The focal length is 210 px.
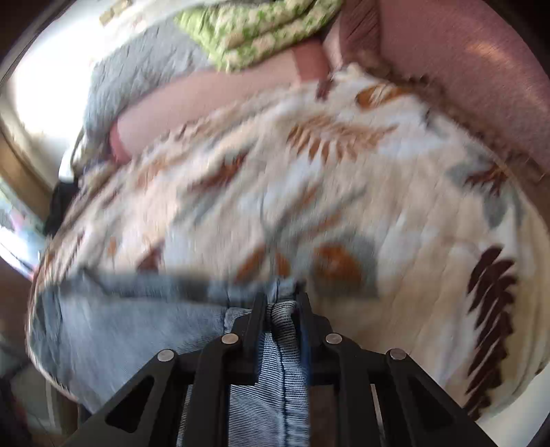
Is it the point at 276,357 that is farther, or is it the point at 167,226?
the point at 167,226

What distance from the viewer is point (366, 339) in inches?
4.84

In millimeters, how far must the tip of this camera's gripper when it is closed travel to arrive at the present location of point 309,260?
53

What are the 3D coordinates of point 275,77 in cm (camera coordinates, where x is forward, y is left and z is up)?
(46.2, 0.7, 46.5)

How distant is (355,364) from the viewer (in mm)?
62

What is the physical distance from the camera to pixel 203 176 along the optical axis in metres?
0.30

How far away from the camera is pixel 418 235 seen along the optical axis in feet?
0.49

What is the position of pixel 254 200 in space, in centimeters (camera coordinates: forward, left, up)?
(23.4, 2.7, 4.8)

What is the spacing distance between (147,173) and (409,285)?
20.69 inches

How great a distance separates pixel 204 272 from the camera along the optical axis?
202 millimetres

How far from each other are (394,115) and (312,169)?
19.2cm

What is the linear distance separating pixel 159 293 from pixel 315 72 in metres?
0.65

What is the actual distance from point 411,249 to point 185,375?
170 millimetres

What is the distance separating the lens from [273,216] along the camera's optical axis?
21.1 centimetres

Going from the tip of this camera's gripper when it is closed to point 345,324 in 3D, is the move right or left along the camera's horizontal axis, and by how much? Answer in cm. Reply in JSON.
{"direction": "right", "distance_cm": 4.5}

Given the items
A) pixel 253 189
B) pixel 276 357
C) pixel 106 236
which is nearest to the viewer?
pixel 276 357

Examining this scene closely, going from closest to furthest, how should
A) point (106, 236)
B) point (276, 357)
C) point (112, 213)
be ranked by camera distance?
point (276, 357), point (106, 236), point (112, 213)

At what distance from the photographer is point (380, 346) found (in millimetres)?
118

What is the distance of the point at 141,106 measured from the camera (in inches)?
18.84

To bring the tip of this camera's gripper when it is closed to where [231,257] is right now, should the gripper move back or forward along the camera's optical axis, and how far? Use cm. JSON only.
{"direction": "forward", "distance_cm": 7.0}

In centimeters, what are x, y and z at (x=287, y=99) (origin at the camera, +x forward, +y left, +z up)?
(38.0, -1.9, 30.7)

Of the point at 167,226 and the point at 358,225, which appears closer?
the point at 358,225

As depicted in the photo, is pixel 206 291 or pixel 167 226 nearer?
pixel 206 291

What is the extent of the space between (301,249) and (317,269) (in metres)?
0.02

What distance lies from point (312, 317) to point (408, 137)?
0.27m

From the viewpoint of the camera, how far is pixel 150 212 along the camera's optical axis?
1.003 feet

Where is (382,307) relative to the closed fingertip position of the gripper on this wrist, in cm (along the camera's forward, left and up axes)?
(0.1, -7.2, -0.9)
